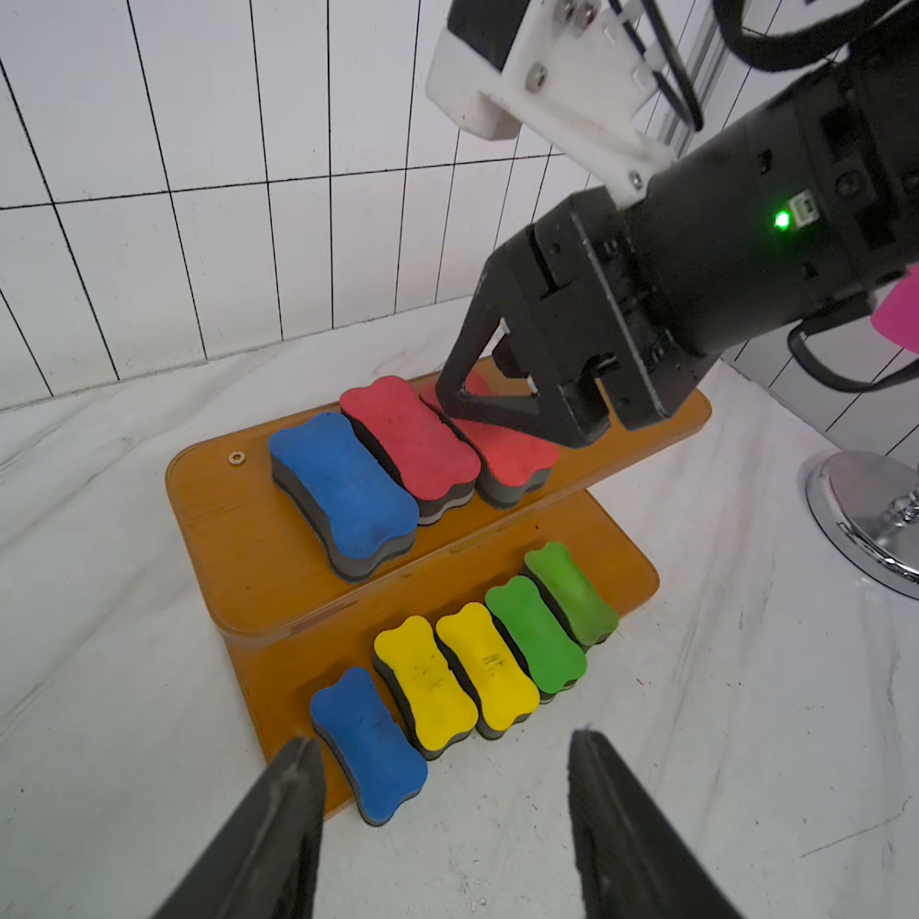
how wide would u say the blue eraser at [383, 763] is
Around 3.3cm
